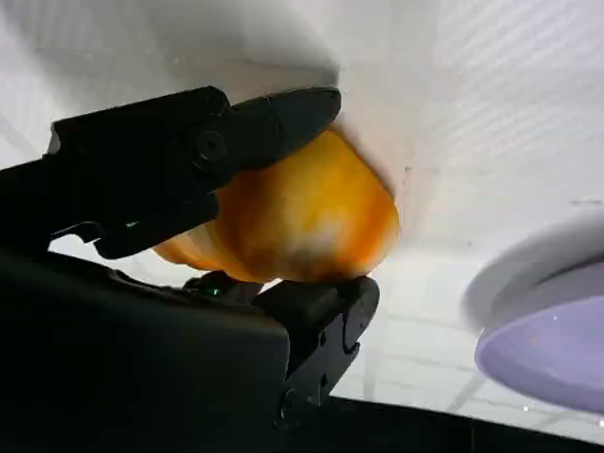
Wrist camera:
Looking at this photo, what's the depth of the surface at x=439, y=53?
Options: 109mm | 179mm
109mm
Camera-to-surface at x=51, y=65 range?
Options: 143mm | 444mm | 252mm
143mm
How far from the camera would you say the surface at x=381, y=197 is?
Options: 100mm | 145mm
145mm
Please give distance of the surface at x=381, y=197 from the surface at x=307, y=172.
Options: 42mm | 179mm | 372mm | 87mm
42mm
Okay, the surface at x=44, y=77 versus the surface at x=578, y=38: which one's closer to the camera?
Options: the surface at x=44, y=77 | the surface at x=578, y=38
the surface at x=578, y=38
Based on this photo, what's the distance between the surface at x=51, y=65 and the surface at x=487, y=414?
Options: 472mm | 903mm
472mm
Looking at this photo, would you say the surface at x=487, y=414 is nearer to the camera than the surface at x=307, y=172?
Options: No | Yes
No
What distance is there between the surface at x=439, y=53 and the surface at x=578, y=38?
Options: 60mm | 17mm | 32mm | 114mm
32mm
